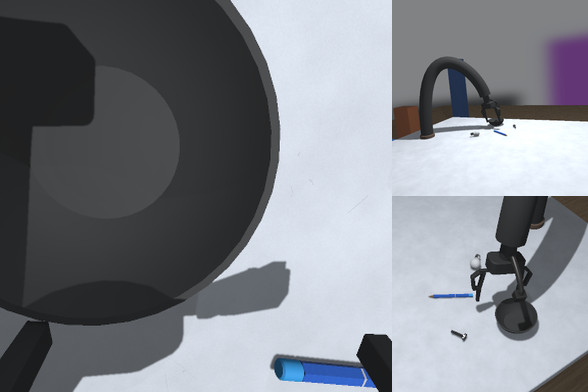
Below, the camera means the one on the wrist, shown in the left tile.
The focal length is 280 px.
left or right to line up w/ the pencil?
right
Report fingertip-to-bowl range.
about 8.4 cm
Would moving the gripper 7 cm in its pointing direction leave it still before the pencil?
no
